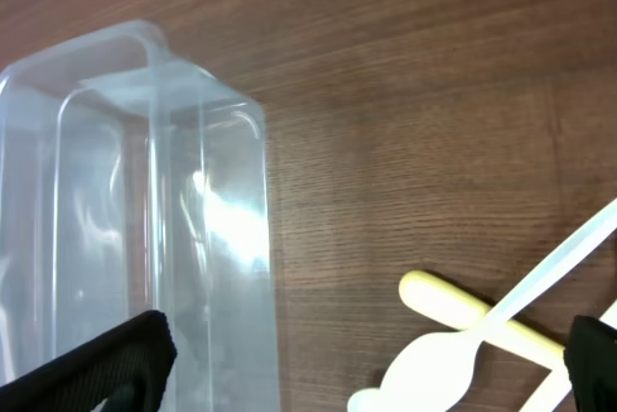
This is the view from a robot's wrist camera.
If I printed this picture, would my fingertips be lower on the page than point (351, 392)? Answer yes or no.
No.

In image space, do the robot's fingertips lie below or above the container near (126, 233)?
Below.

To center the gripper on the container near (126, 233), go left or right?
Left.

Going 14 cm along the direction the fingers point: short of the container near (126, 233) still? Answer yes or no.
Yes.

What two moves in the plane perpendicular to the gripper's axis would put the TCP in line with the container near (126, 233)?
Left 19.2 cm, down 9.8 cm.

